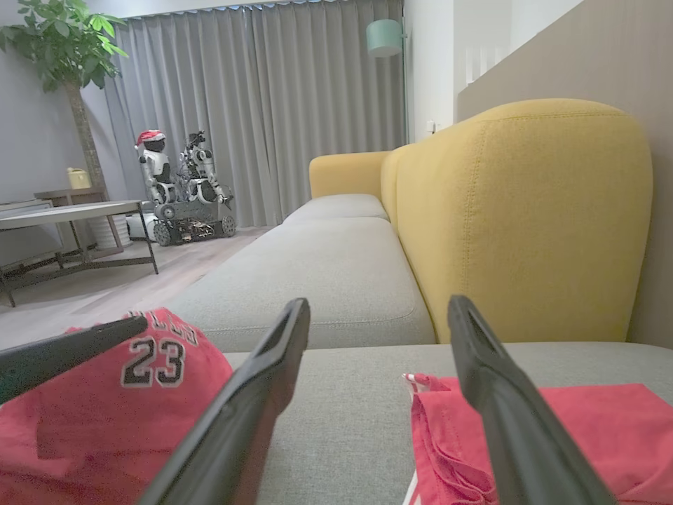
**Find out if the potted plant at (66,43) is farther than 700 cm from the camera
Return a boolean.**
false

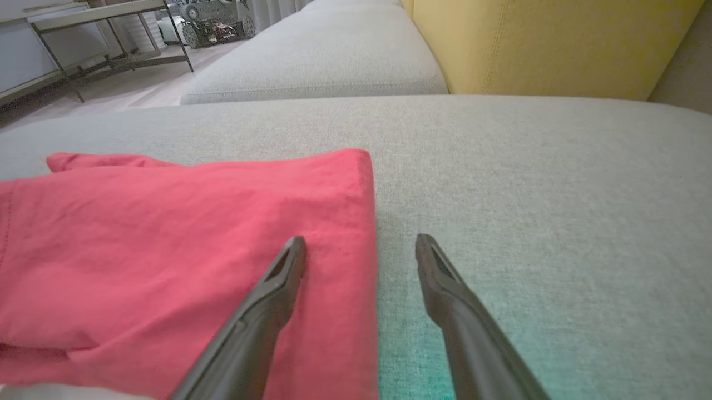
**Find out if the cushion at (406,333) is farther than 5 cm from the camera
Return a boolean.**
true

